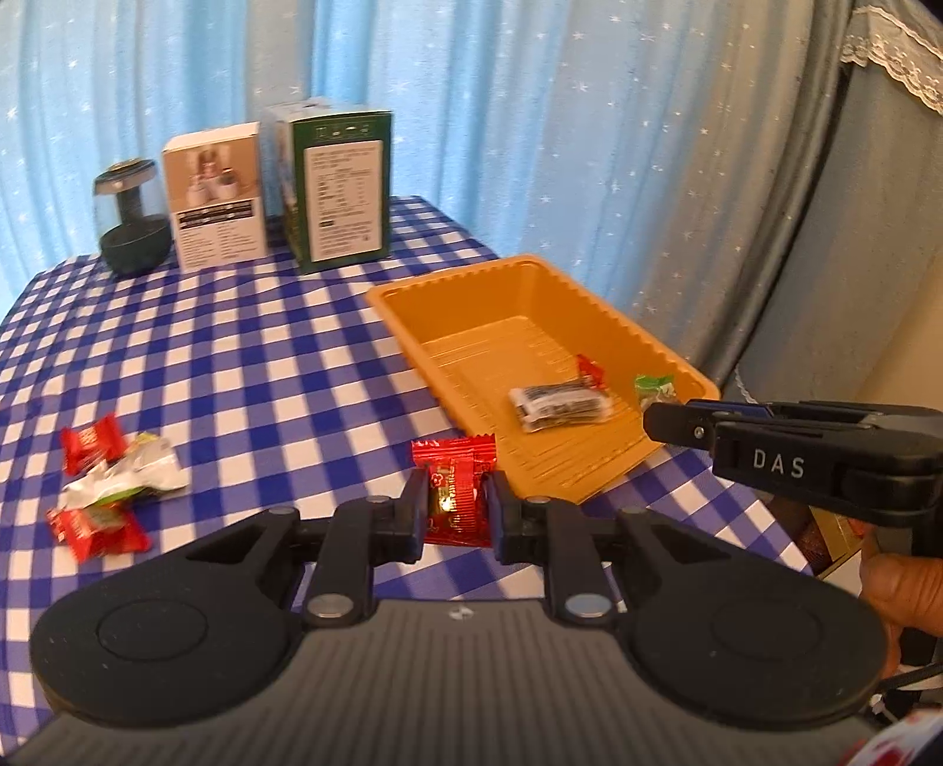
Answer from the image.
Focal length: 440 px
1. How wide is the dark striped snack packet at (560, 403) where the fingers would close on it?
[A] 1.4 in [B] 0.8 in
[A]
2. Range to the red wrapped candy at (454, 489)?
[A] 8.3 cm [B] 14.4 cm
[B]
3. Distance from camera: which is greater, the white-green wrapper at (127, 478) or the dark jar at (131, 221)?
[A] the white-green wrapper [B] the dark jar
[B]
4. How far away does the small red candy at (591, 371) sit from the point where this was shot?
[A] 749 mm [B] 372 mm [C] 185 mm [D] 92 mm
[B]
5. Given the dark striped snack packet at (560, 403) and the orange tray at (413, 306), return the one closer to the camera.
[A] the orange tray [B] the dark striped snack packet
[B]
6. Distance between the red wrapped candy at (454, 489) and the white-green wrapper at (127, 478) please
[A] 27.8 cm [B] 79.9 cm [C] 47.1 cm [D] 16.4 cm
[A]
